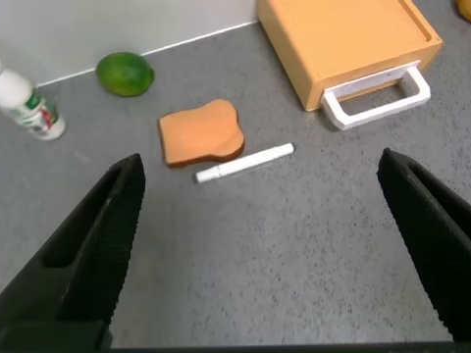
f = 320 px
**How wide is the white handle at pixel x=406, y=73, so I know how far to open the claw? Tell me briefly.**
My estimate is 62 mm.

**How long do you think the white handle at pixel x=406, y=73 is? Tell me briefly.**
Roughly 147 mm.

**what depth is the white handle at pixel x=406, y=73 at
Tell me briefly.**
Roughly 452 mm.

